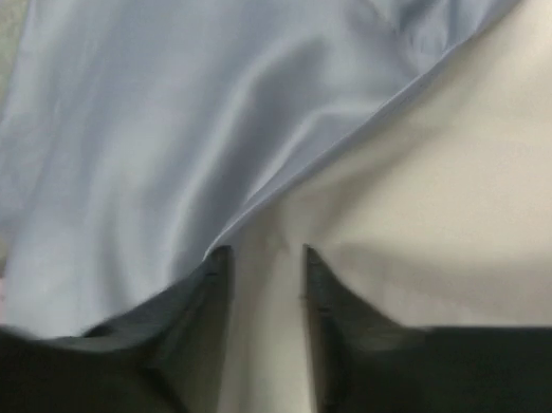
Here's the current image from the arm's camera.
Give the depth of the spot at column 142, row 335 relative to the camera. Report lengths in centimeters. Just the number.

7.3

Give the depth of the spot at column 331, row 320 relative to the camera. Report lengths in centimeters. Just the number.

8.5

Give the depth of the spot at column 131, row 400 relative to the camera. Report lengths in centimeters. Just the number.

5.4

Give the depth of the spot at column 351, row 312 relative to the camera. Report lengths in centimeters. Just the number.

8.8

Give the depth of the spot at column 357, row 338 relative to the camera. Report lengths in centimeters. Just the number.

7.1

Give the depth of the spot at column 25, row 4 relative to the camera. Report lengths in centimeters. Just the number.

50.0

